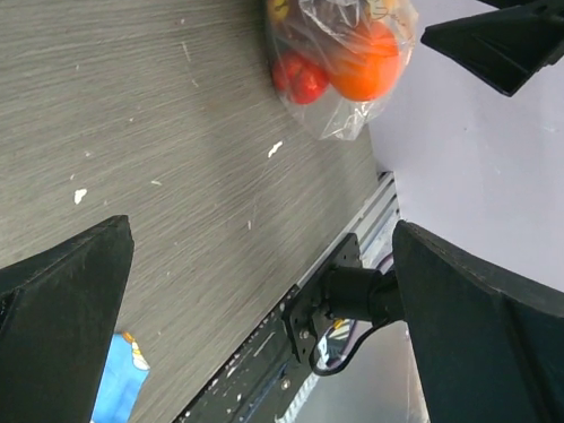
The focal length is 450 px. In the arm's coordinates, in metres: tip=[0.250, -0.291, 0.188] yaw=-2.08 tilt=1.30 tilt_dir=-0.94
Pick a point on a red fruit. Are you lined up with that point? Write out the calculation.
Red fruit: pixel (298, 78)
Where the gripper would land, going straight down: (3, 236)
Error right in the picture ≈ 0.239 m
Error up in the picture ≈ 0.167 m
Picture right, in the arm's axes = (cos(yaw), sin(yaw)) = (cos(-2.08), sin(-2.08)) = (-0.487, -0.873)
Picture up, in the arm's axes = (-sin(yaw), cos(yaw)) = (0.873, -0.487)
Move = error right · picture right + error up · picture up = 0.239 · (-0.487, -0.873) + 0.167 · (0.873, -0.487) = (0.029, -0.290) m
Goal = tip + move = (0.250, -0.291) + (0.029, -0.290) = (0.279, -0.581) m
Distance to move = √(0.029² + (-0.290)²) = 0.291 m
Lined up (within 0.02 m)? 0.291 ≥ 0.02, so no
